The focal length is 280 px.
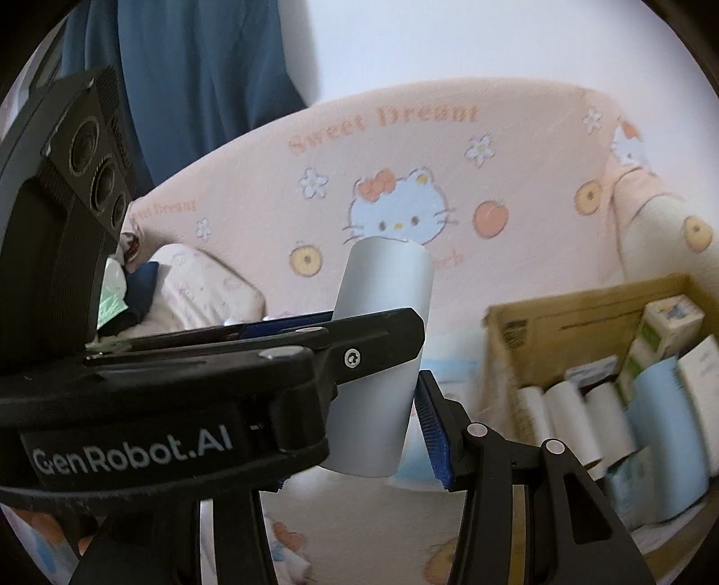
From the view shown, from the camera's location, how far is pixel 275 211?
1.660ft

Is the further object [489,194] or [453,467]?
[489,194]

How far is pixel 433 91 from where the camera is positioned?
35.6 centimetres

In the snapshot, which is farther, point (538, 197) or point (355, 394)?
point (538, 197)

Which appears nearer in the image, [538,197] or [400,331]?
[400,331]

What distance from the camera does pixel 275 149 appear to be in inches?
17.35

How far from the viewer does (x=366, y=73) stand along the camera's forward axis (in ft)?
1.356

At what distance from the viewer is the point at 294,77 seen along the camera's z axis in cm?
43.4

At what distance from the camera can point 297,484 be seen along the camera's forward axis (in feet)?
1.028

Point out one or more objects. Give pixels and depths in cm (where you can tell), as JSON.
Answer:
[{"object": "box", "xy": [562, 333]}, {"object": "printed cover", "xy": [405, 158], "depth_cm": 43.7}, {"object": "held white roll", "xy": [377, 410], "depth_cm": 10.3}]

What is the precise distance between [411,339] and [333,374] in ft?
0.121

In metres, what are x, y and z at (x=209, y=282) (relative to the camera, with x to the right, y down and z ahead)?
(-0.324, -0.042, 0.537)

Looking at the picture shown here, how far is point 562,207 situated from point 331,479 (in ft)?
1.914

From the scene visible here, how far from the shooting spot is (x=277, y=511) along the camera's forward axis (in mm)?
283

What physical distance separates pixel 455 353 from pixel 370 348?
373mm

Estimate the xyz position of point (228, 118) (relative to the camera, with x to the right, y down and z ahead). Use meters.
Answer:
(-0.286, -0.402, 0.457)

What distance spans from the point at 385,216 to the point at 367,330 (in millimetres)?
446

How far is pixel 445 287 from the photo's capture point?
0.517 metres
